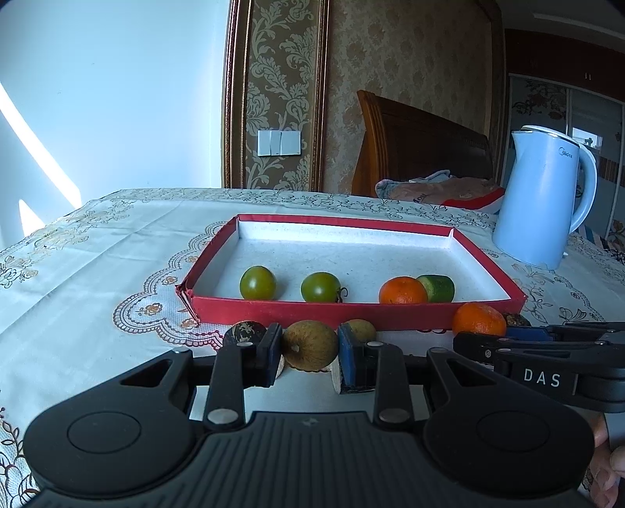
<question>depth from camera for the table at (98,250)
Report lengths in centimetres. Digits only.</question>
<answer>34.3</answer>
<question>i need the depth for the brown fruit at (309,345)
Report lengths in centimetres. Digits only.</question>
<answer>13.7</answer>
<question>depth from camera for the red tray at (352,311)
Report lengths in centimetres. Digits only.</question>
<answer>22.3</answer>
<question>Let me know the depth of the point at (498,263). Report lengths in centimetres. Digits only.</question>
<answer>37.7</answer>
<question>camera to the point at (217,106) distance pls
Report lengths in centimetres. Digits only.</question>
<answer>79.7</answer>
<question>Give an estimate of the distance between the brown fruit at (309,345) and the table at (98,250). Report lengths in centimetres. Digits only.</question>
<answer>37.3</answer>
